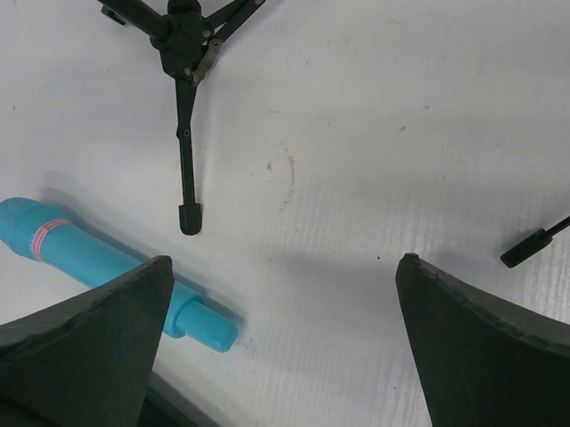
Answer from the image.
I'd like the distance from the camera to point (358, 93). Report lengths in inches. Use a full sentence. Point (358, 93) has a depth from the camera of 9.0in.
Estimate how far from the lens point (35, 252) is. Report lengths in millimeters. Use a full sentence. In this image, the depth of point (35, 252) is roughly 286mm.
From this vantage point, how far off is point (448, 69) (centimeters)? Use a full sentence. Relative to the camera, point (448, 69) sits at a depth of 20.8cm.
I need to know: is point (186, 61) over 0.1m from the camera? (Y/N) Y
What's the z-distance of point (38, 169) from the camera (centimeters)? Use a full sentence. From where the picture was taken, point (38, 169) is about 35.9cm away.
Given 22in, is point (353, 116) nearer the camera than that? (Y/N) Y
